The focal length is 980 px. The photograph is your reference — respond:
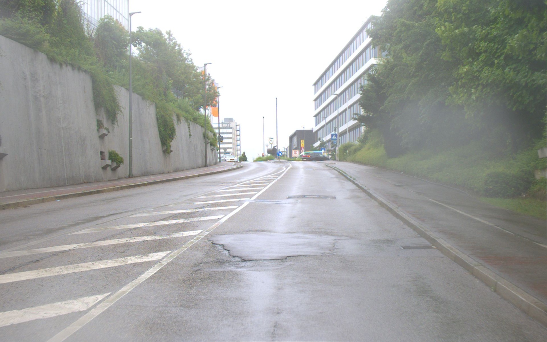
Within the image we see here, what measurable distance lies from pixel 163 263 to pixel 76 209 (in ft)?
38.1

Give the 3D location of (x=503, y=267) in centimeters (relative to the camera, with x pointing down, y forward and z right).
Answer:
(118, 1162, 276)

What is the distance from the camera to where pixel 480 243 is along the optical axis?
48.3 ft

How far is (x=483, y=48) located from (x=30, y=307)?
25.3m

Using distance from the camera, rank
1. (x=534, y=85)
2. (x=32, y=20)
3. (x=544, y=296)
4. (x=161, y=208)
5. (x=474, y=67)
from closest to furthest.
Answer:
(x=544, y=296), (x=161, y=208), (x=534, y=85), (x=474, y=67), (x=32, y=20)

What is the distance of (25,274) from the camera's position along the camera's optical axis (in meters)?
11.5

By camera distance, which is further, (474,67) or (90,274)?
(474,67)

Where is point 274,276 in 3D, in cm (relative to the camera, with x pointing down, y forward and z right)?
(129, 1165, 3)

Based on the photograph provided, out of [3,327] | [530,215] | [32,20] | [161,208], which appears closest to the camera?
[3,327]

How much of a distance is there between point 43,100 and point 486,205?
60.6ft

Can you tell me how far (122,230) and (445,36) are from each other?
20.7 m

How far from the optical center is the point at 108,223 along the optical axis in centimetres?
1913

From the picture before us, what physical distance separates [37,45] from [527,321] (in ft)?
98.1

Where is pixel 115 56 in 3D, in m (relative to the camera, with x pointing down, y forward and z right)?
(-5.72, 50.60, -8.09)

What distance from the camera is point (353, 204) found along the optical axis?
2613cm

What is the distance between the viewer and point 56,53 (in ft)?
124

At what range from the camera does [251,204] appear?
25.9 metres

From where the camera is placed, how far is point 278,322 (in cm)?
874

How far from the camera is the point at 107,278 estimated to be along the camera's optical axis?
11.3 m

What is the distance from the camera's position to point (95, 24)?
1874 inches

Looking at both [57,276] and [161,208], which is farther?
[161,208]

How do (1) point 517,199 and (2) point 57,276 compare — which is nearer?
(2) point 57,276

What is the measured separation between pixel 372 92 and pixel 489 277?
55211 mm
